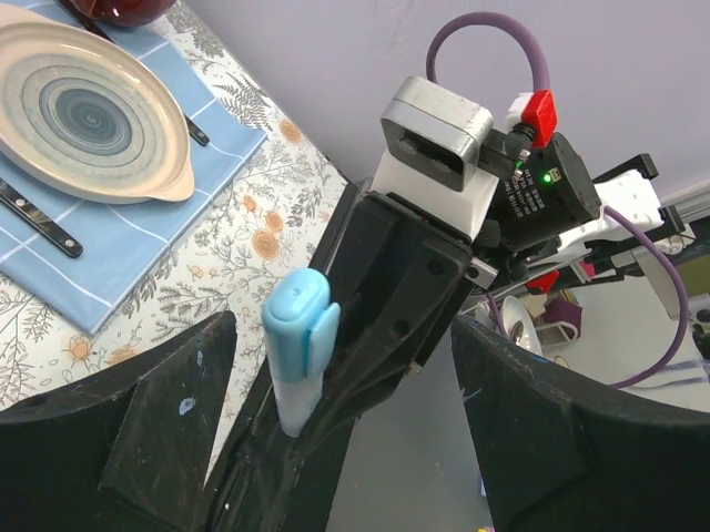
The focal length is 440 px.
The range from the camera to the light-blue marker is 12.0 cm.
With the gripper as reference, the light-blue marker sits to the left.
